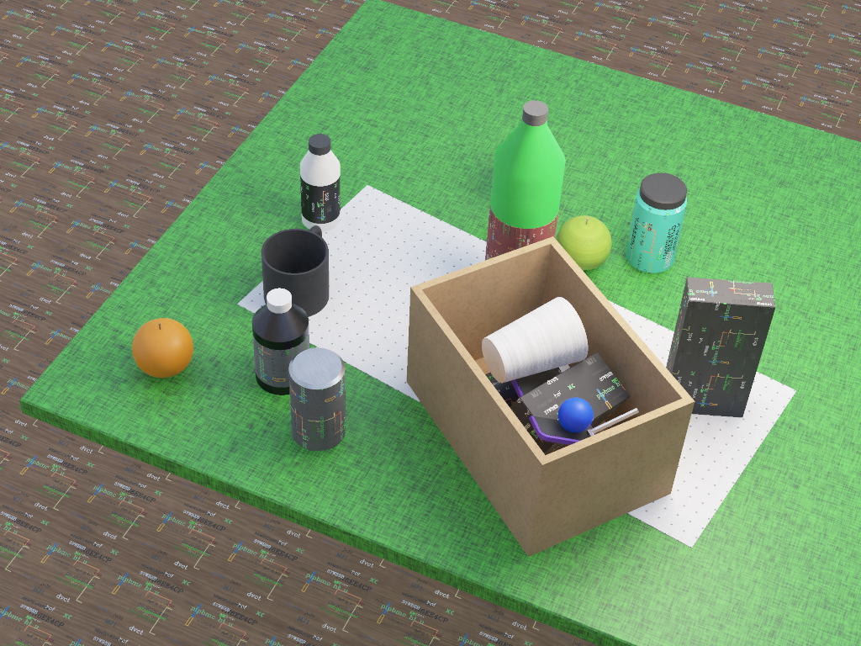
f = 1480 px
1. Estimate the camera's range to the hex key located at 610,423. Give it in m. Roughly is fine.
1.7 m.
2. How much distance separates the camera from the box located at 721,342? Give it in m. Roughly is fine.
1.8 m.
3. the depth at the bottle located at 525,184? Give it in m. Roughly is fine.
1.8 m.
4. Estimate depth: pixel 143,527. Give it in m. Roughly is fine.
2.8 m.
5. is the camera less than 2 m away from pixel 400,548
Yes.
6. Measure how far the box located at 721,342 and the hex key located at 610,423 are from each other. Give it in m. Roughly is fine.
0.2 m.
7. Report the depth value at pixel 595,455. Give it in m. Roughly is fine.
1.6 m.
